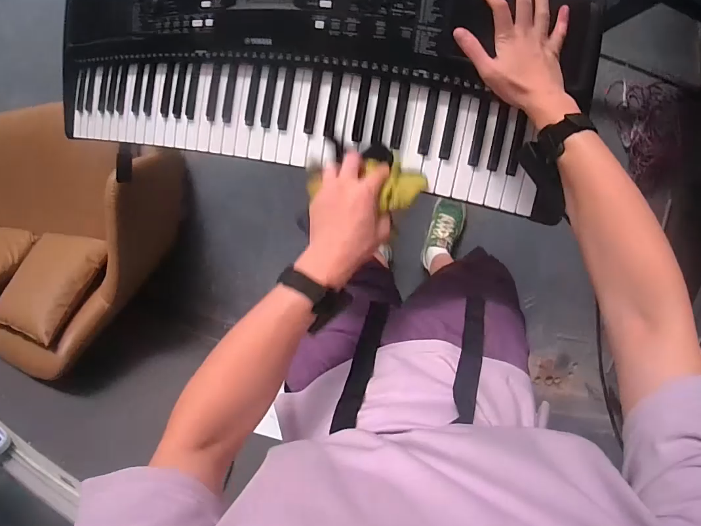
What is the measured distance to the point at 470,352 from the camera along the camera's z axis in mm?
522

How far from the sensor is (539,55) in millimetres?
383

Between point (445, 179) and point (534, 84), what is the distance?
0.19 meters

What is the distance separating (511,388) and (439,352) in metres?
0.11

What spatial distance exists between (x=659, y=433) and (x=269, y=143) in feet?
1.87

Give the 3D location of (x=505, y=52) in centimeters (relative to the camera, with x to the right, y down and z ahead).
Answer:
(17.7, -24.3, 39.3)

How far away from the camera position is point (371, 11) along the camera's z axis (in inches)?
17.59

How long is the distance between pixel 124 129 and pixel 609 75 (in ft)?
5.19

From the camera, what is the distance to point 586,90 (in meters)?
0.41

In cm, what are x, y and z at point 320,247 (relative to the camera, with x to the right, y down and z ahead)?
(-3.4, -1.7, 44.7)

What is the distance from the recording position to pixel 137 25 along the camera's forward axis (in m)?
0.52

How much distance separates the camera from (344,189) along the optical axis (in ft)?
1.52

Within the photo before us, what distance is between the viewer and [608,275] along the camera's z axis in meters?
0.29

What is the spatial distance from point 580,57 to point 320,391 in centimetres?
55.9

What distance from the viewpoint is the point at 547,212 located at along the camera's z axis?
0.50 m

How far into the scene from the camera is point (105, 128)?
62.0 centimetres

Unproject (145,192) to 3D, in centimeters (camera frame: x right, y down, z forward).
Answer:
(-74.9, -25.6, 132.3)
